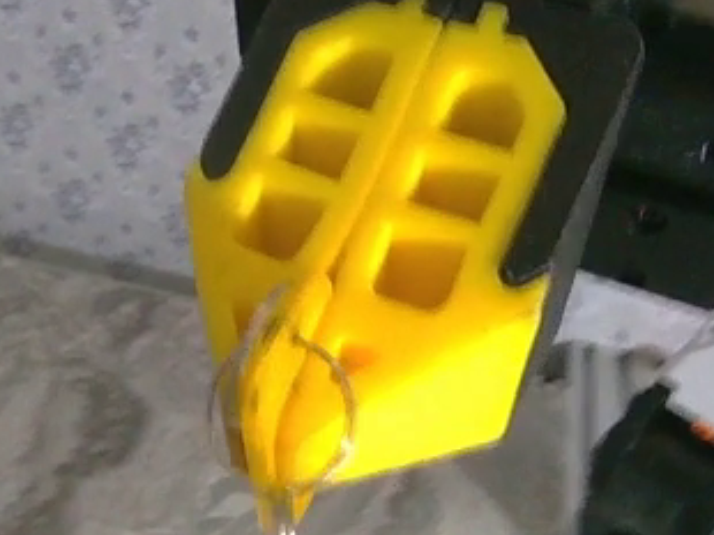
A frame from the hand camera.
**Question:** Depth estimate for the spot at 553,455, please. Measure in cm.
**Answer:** 65.5

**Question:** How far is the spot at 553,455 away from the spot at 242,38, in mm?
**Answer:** 539

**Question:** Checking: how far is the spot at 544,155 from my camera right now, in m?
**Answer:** 0.118

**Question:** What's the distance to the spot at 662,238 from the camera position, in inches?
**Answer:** 6.5

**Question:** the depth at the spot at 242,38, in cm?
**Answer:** 17.2

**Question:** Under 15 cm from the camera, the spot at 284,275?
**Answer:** Yes

